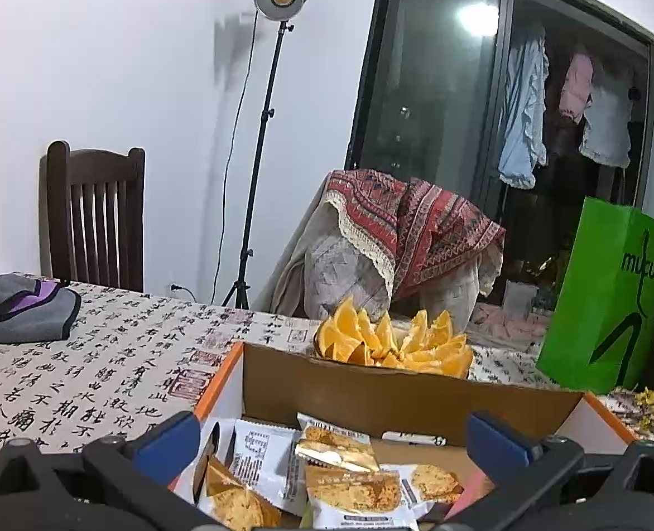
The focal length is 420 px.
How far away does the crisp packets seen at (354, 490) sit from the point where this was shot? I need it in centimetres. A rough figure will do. The depth is 22 cm.
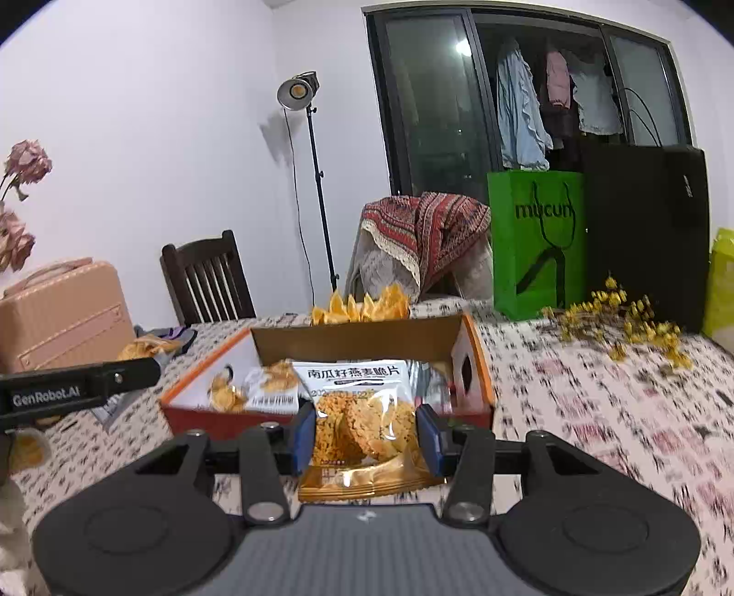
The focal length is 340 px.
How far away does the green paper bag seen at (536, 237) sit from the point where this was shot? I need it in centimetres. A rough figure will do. The depth is 52 cm.
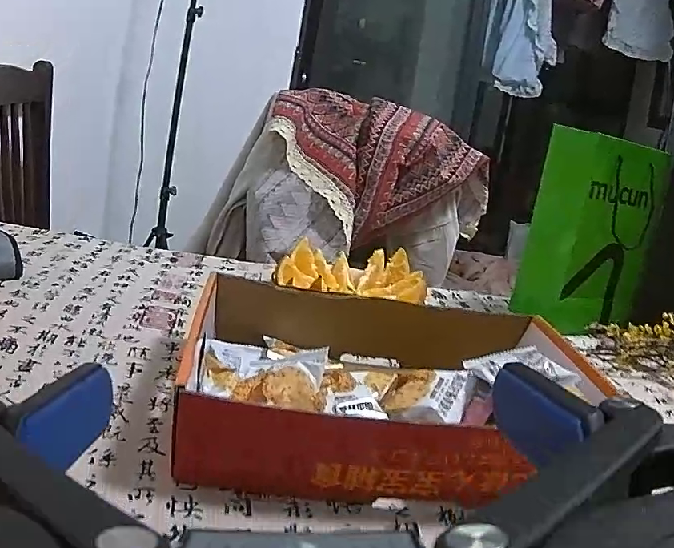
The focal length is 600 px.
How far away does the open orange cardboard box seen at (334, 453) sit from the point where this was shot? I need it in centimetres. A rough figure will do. The depth is 35 cm.
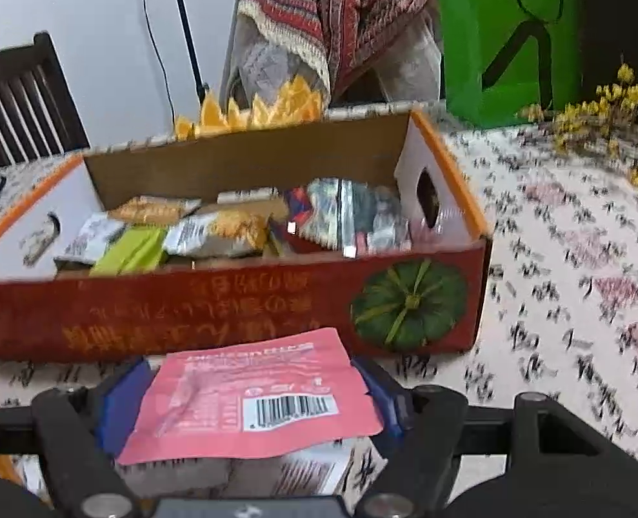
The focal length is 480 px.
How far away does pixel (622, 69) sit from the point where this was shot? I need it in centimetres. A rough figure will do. The depth is 38 cm.
